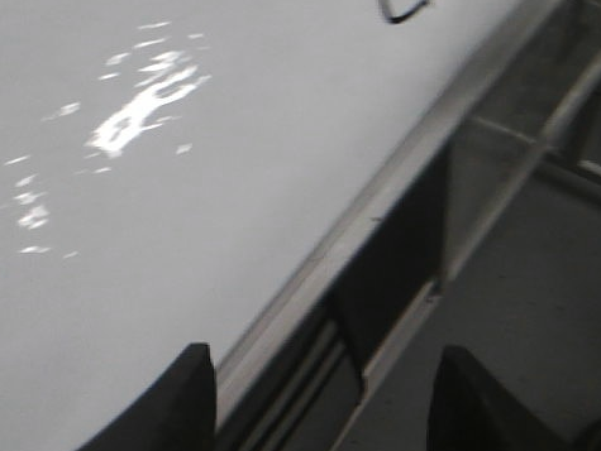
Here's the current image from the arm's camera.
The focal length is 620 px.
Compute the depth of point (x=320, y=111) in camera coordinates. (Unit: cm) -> I'd estimate 28.2 centimeters.
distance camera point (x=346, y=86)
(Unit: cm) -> Approximately 28.7 centimeters.
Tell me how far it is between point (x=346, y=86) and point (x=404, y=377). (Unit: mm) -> Best guess: 885 millimeters.
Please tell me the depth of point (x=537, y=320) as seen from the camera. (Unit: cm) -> 110.8 centimeters or so.
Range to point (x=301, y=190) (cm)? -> It's about 27.9 centimeters away.
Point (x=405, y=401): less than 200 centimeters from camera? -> yep
